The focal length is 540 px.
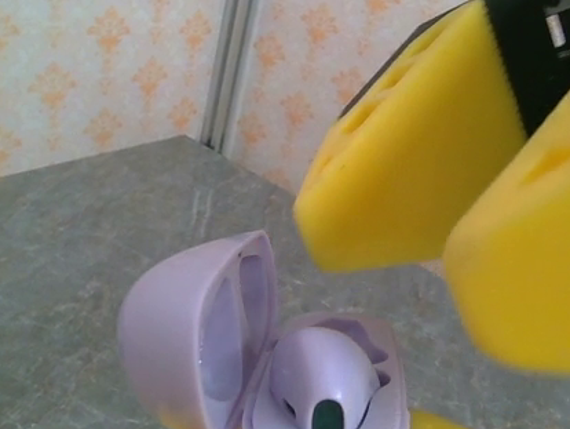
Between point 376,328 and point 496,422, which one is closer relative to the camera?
point 376,328

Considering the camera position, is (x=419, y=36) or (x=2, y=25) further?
(x=2, y=25)

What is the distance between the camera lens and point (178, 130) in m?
0.846

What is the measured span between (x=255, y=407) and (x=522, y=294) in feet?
0.111

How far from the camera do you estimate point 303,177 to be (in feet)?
2.733

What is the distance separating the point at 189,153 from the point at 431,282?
0.392 m

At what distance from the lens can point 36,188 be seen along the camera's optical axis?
0.631 meters

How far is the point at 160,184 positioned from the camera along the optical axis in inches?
27.82

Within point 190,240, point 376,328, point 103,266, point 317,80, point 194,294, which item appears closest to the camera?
point 194,294

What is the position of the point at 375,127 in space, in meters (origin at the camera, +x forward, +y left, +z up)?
(0.105, -0.018, 0.017)

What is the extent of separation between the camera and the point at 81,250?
552mm

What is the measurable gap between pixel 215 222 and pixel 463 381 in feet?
1.092

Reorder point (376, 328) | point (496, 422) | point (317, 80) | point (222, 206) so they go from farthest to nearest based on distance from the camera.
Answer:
point (317, 80) → point (222, 206) → point (496, 422) → point (376, 328)

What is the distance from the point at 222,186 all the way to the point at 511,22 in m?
0.642

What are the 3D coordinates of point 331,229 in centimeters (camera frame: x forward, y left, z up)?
(10.3, -0.9, -0.3)

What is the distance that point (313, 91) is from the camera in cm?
78.5

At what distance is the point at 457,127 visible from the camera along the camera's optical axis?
111 mm

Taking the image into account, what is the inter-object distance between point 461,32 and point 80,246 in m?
0.514

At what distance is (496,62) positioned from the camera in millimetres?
113

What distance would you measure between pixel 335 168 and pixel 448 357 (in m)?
0.490

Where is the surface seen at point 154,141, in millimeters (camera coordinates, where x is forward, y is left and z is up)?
(815, 190, 107)

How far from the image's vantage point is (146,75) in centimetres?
74.7

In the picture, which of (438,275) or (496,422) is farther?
(438,275)
